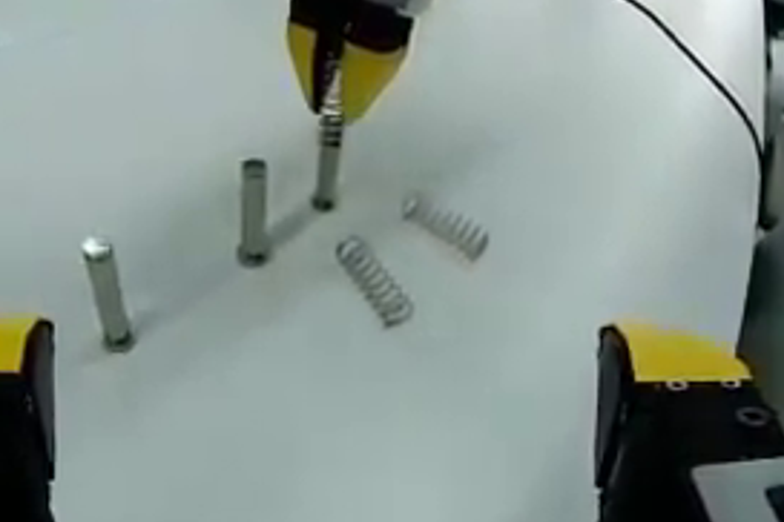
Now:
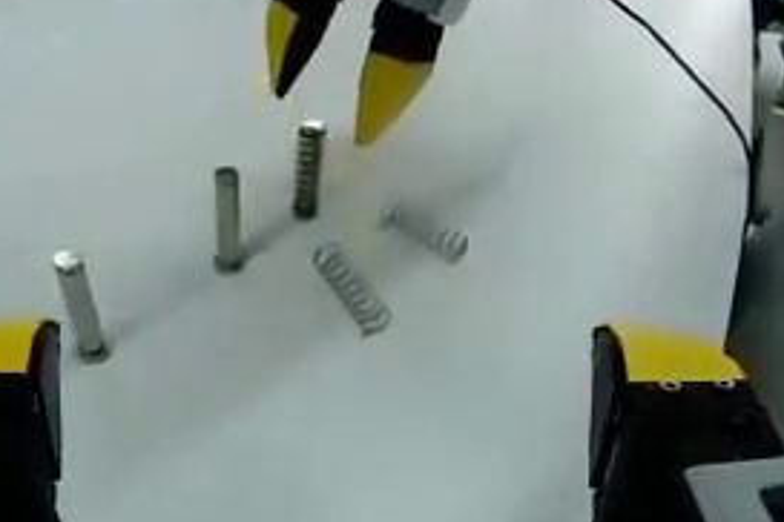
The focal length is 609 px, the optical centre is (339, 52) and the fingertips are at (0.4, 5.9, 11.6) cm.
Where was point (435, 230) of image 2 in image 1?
[456, 225]
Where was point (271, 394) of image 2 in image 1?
[294, 384]
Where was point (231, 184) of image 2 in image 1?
[258, 176]
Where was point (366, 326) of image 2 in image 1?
[388, 318]
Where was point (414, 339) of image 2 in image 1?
[433, 333]
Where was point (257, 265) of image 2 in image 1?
[280, 257]
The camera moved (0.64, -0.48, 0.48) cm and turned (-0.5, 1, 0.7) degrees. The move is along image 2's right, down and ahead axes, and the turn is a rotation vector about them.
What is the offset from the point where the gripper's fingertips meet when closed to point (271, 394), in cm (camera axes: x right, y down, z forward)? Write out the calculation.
In image 1: (294, 384)
Lens distortion: too large to triangulate
Estimated depth ≈ 22.4 cm
Right of the camera ≈ -2.8 cm
Down from the camera ≈ 14.3 cm
Offset = (right, down, depth) − fingertips = (-2.8, 14.3, 22.4) − (0.4, 5.9, 11.6) = (-3.2, 8.4, 10.8) cm
Between the fingers? no
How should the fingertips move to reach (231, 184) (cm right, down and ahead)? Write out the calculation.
In image 1: (258, 176)
Lens distortion: too large to triangulate
Estimated depth ≈ 26.6 cm
Right of the camera ≈ -4.9 cm
Down from the camera ≈ 6.0 cm
Offset = (right, down, depth) − fingertips = (-4.9, 6.0, 26.6) − (0.4, 5.9, 11.6) = (-5.3, 0.1, 15.0) cm
Between the fingers? no
